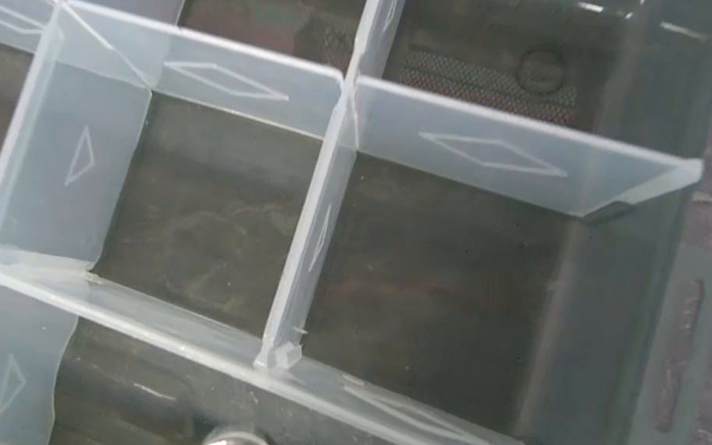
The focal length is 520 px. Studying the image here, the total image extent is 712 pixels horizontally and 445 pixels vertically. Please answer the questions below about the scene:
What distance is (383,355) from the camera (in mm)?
161

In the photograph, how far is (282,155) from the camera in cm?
17.1

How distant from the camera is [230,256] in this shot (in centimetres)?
16.7

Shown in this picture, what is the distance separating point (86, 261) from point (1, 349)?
1.51 inches

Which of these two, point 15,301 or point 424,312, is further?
point 424,312

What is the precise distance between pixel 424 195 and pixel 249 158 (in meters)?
0.058

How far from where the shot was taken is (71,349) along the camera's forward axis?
0.160m

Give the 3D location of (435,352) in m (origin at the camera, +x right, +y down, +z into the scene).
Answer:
(0.023, 0.037, 0.161)

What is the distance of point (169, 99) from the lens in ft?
0.570

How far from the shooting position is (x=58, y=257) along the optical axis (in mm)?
142

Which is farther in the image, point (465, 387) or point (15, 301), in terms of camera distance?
point (465, 387)

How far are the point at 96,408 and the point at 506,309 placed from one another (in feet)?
0.433

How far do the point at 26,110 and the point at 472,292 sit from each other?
5.12 inches

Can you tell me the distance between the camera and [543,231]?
0.164 metres

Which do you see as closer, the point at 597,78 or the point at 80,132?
the point at 80,132

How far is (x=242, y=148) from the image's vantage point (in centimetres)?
17.1

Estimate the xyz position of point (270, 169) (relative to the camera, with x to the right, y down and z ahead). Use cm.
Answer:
(-2.9, -1.6, 17.0)

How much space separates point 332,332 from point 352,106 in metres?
0.070

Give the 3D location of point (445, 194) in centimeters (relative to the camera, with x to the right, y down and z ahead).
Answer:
(2.6, -0.8, 16.7)

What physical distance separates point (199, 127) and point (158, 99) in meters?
0.018

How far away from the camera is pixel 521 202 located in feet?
0.544
